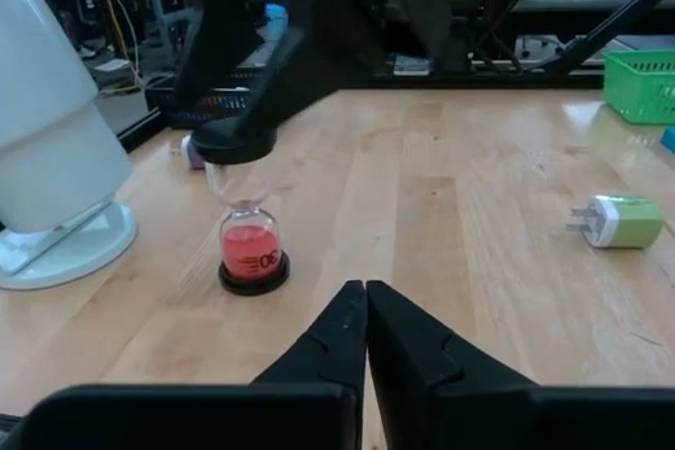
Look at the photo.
To get the tool pointing straight at the tall white plastic cylinder at pixel (0, 88), which way do I go and by how much? Tell me briefly.
You'd go 17.8 cm left and 4.6 cm up.
From this vantage point, how far off is the tall white plastic cylinder at pixel (0, 88)? Tell me briefly.
Roughly 21.7 cm.
